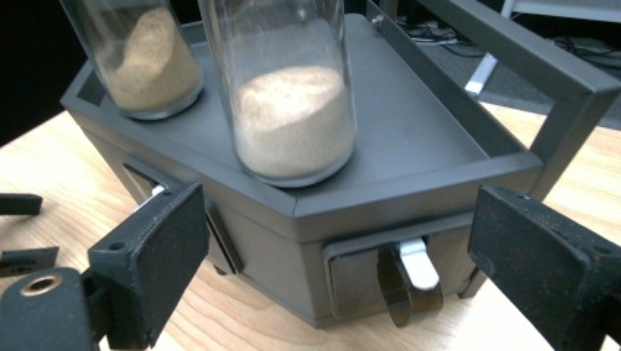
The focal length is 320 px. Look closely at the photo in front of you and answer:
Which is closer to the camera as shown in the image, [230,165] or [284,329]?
[230,165]

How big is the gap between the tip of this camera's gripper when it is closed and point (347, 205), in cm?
1.6

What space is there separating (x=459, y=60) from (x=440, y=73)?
5.624 feet

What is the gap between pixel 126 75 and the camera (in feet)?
0.64

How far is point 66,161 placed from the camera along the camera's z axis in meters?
0.40

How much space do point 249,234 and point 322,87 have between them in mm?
85

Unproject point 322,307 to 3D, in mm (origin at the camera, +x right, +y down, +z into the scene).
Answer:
(7, 77, 183)

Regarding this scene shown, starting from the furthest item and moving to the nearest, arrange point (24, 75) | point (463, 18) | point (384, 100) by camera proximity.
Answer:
1. point (24, 75)
2. point (384, 100)
3. point (463, 18)

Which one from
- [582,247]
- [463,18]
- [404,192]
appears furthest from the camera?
[463,18]

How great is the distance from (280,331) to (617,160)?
0.33m

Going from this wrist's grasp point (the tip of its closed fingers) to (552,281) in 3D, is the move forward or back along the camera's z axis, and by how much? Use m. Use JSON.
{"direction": "back", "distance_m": 0.044}

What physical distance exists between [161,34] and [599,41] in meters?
2.23

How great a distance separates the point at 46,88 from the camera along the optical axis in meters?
0.62

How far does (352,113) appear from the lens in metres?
0.15

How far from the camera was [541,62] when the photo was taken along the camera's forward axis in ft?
0.41

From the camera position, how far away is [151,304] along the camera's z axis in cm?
6.8

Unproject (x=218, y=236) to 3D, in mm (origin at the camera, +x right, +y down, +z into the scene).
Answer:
(-53, 36, 187)

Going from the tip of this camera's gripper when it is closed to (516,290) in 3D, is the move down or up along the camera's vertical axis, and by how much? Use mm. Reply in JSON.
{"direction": "down", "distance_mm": 22}

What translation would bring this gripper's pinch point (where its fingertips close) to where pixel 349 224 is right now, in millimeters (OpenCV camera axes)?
(8, 14, 22)

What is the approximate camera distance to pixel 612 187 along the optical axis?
0.27 meters

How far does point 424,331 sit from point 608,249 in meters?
0.18

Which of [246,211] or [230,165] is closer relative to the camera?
[246,211]

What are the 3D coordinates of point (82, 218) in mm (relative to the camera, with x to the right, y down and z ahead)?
(-238, 46, 331)

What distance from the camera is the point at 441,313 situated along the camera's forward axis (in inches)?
8.68

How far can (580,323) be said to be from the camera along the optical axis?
0.06 metres

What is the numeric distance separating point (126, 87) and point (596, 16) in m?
2.01

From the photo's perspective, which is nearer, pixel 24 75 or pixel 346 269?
pixel 346 269
